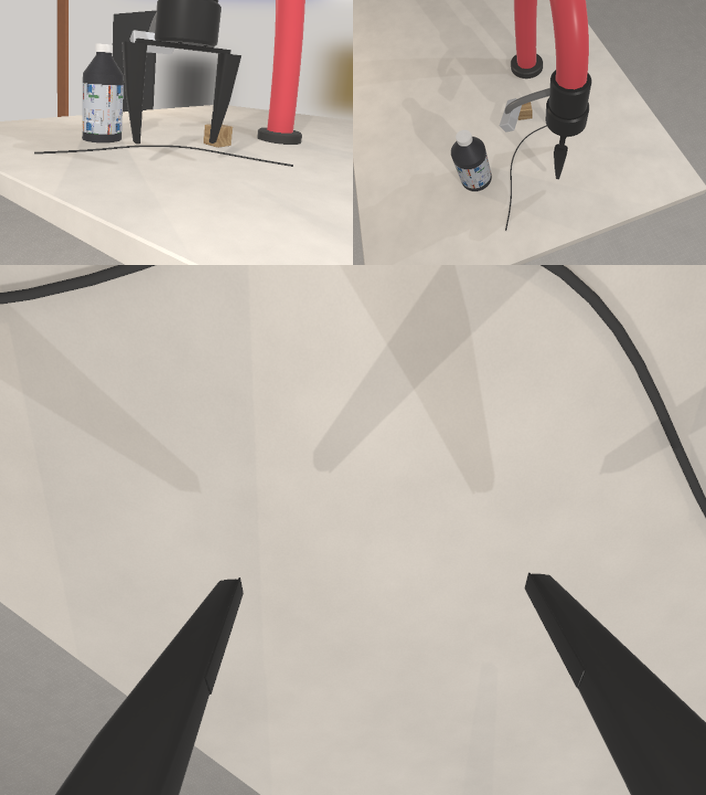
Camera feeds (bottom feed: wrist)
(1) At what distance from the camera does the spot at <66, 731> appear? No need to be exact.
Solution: about 1.63 m
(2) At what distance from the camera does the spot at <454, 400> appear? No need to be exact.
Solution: about 0.15 m
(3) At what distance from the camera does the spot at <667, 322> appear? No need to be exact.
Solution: about 0.14 m
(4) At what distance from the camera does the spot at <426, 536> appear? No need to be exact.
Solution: about 0.18 m
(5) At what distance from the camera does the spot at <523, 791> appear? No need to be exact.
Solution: about 0.28 m
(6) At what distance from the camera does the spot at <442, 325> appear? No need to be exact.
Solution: about 0.14 m
